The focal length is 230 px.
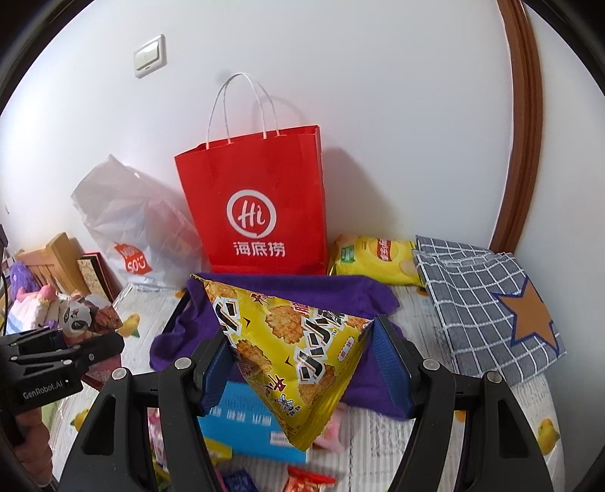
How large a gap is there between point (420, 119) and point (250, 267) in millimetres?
430

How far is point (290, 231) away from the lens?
0.36 metres

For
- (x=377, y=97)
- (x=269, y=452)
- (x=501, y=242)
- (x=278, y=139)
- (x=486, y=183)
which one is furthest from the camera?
(x=501, y=242)

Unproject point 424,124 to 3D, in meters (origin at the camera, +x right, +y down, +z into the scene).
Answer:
(0.222, -0.252, 0.350)

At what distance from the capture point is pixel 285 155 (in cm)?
29.2

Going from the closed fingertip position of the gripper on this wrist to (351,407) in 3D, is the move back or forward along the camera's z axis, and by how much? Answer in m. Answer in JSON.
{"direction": "forward", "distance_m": 0.119}

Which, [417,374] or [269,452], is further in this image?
[269,452]

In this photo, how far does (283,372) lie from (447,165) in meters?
0.49

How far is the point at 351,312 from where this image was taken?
362 millimetres

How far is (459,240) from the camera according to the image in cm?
48.5

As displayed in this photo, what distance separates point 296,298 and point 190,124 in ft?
1.33

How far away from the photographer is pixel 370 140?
0.39m

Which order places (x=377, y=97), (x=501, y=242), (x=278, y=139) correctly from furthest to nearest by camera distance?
(x=501, y=242) > (x=377, y=97) > (x=278, y=139)

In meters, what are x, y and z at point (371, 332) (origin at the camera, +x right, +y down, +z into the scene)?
(0.031, 0.037, 0.108)

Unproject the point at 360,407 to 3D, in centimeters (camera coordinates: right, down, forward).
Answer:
(6.7, 18.8, 24.5)

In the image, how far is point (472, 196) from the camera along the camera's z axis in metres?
0.42

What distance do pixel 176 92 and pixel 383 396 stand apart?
615 millimetres

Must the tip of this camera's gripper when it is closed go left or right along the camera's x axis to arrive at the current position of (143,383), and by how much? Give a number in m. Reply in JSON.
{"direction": "left", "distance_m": 0.059}

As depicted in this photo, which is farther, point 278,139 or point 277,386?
point 278,139

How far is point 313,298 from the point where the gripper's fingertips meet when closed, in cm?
27.8

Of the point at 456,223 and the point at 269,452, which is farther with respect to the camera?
the point at 456,223

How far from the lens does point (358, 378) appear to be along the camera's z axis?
0.25 m

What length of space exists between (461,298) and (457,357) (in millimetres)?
131

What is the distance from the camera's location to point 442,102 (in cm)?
31.4

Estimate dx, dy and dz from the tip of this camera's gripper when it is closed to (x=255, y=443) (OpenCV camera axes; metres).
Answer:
(-0.052, 0.147, 0.043)

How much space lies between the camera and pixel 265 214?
353 millimetres

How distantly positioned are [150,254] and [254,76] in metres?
0.38
